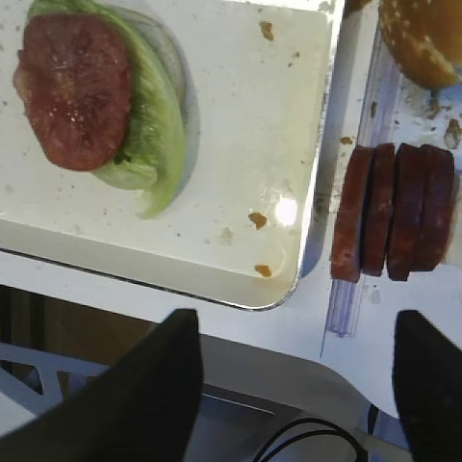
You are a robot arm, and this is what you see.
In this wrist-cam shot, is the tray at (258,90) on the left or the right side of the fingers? left
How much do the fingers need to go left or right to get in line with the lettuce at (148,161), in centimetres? left 8.2 cm
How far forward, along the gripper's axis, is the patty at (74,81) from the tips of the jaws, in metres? 0.156 m
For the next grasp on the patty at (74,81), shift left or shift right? left
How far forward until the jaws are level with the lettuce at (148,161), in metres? 0.158 m
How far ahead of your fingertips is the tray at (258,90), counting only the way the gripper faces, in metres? 0.171 m
